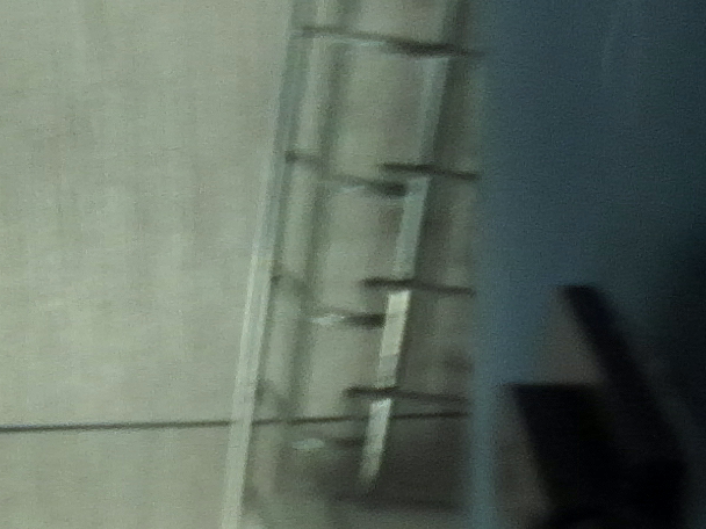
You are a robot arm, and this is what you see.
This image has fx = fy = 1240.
Under 10 centimeters from the camera, pixel (164, 88)? True or false?
False.
Checking: how far is pixel (433, 118) from my camera right now?
Roughly 29.4 centimeters.
how far between pixel (164, 88) and pixel (367, 454)
Roughly 10.1 centimeters.
Please verify whether the lens is less than 6 centimeters from pixel (632, 406). True or false?
False.
Estimate how far from the lens pixel (367, 454) is.
Roughly 30.8 centimeters.
Would pixel (73, 484) be more than 16 centimeters from the camera in this shot? True or false?
True.
